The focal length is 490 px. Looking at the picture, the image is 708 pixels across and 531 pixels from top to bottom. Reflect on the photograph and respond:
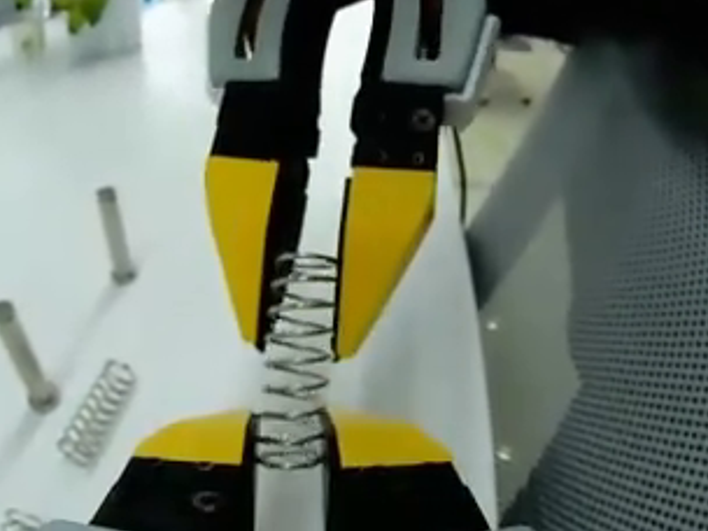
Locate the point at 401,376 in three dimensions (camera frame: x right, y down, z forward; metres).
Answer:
(0.023, 0.052, 0.228)

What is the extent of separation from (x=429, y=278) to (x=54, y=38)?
0.98 meters

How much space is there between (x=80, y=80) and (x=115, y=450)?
0.60m

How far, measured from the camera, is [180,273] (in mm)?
274

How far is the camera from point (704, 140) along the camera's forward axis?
0.530ft

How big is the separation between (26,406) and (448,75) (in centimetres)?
21.8

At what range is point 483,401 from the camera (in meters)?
0.22

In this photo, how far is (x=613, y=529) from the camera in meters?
0.14

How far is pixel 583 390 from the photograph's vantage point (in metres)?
0.20

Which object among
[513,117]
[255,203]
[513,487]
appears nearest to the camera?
[255,203]

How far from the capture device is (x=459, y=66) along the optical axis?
0.379ft

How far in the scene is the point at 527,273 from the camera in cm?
28.1

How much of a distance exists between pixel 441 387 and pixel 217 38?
0.574 feet

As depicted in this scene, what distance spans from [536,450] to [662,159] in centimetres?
14.1

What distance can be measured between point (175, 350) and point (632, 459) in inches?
8.12

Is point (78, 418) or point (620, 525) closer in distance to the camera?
point (620, 525)

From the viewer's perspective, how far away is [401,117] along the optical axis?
0.12 m

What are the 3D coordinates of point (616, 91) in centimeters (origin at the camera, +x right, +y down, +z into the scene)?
(14.0, -8.4, 22.1)

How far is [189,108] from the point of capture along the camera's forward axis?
19.48 inches

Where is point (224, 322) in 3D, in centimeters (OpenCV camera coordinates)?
(-6.6, 3.0, 24.7)

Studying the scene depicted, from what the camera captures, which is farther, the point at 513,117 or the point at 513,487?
the point at 513,117

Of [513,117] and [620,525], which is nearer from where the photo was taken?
[620,525]

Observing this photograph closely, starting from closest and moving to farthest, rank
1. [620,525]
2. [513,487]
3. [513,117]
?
[620,525] → [513,487] → [513,117]
